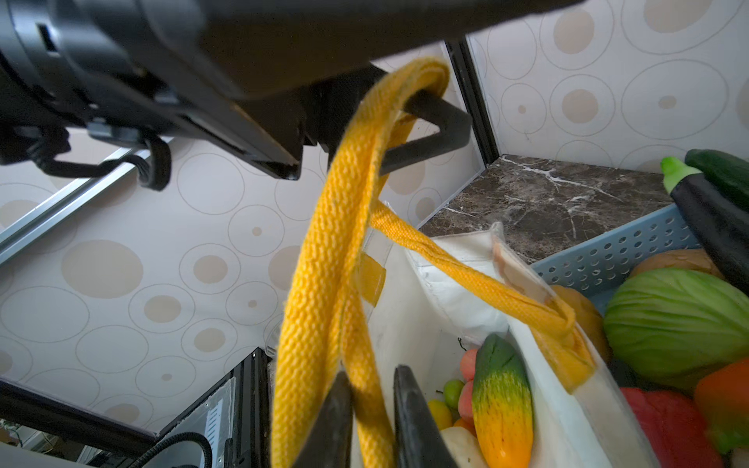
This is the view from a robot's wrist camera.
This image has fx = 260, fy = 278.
From the tips of the fingers, how far is it to the blue slotted plastic basket at x=594, y=265 in inches? Roughly is fine. Return JSON.
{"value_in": 13}
